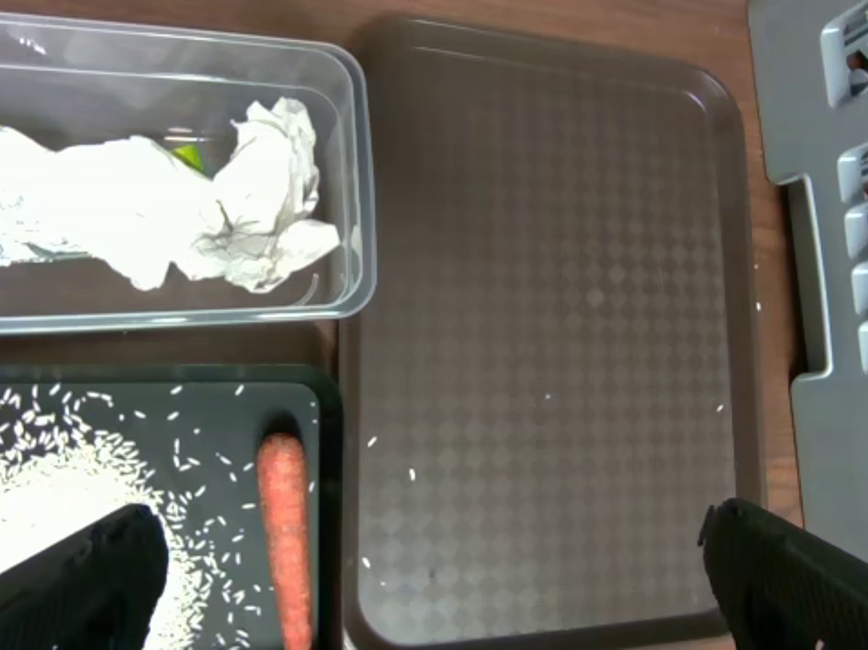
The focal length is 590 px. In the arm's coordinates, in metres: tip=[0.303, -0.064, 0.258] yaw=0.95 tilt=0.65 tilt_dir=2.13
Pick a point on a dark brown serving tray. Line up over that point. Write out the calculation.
Dark brown serving tray: at (548, 344)
Going straight down, the gripper lands at: (301, 441)
Offset right in the image: about 0.162 m
Offset up in the image: about 0.063 m
Image right, in the arm's axes = (cos(yaw), sin(yaw)) = (cos(0.95), sin(0.95)) = (0.582, 0.813)
Image up, in the arm's axes = (-sin(yaw), cos(yaw)) = (-0.813, 0.582)
Move = offset right * image right + offset up * image up = 0.162 * (0.582, 0.813) + 0.063 * (-0.813, 0.582) = (0.043, 0.168) m
New position = tip + move = (0.303, -0.064) + (0.043, 0.168) = (0.346, 0.104) m
Distance to move = sqrt(0.043^2 + 0.168^2) = 0.173 m
Lined up already (within 0.02 m)? 0.173 >= 0.02, so no
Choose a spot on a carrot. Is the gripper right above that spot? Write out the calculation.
Carrot: at (283, 453)
Going straight down, the gripper lands at: (301, 441)
Offset right in the image: about -0.011 m
Offset up in the image: about -0.005 m
Image right, in the arm's axes = (cos(yaw), sin(yaw)) = (cos(0.95), sin(0.95)) = (0.582, 0.813)
Image up, in the arm's axes = (-sin(yaw), cos(yaw)) = (-0.813, 0.582)
Move = offset right * image right + offset up * image up = -0.011 * (0.582, 0.813) + (-0.005) * (-0.813, 0.582) = (-0.002, -0.012) m
New position = tip + move = (0.303, -0.064) + (-0.002, -0.012) = (0.301, -0.076) m
Distance to move = sqrt((-0.002)^2 + (-0.012)^2) = 0.012 m
Lined up (within 0.02 m)? 0.012 < 0.02, so yes
